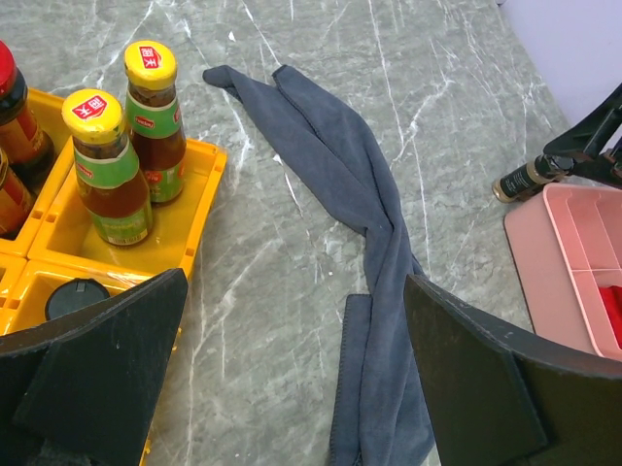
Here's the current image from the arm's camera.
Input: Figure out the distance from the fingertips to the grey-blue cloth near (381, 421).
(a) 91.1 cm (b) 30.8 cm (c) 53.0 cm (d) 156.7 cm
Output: b
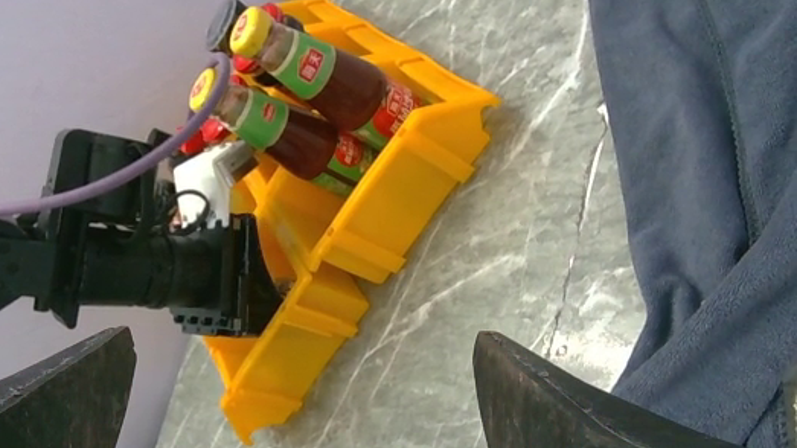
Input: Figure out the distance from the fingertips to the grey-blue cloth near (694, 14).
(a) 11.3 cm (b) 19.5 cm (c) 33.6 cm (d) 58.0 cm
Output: c
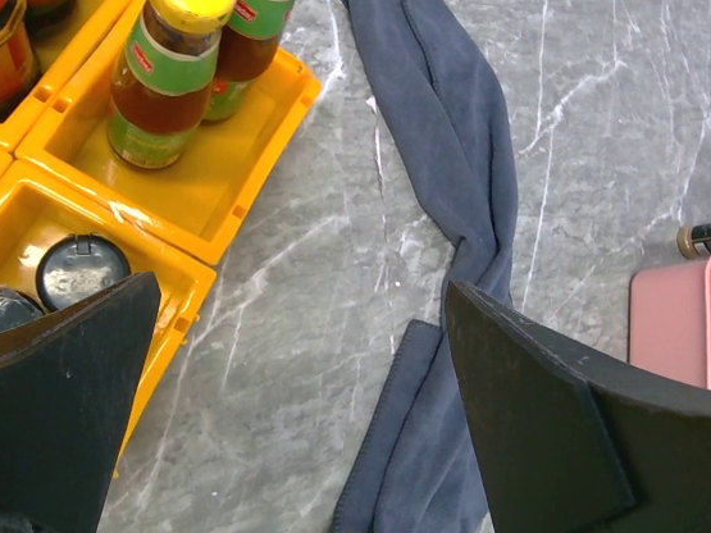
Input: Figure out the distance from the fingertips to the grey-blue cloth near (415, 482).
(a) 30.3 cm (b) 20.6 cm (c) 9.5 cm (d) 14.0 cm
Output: a
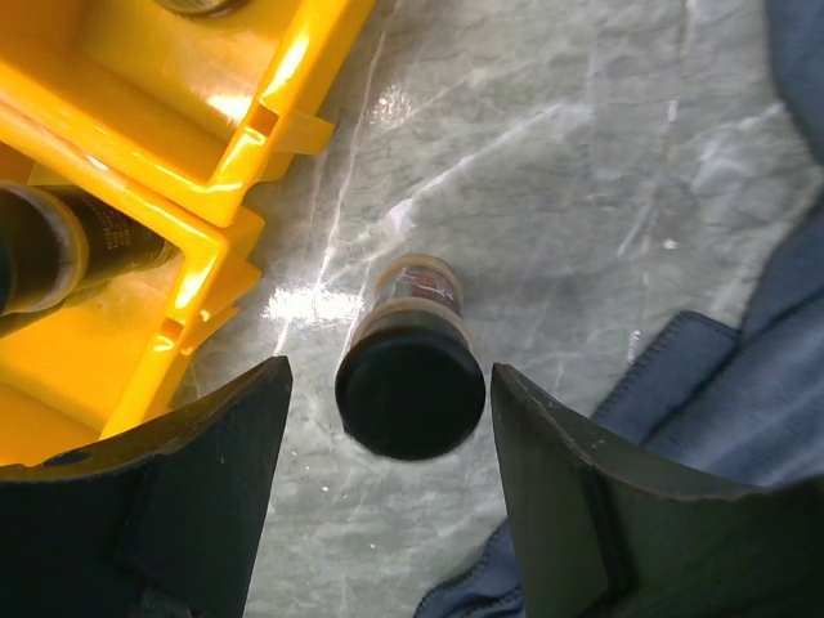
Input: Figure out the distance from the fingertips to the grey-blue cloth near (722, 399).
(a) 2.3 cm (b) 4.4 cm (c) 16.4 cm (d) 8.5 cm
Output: c
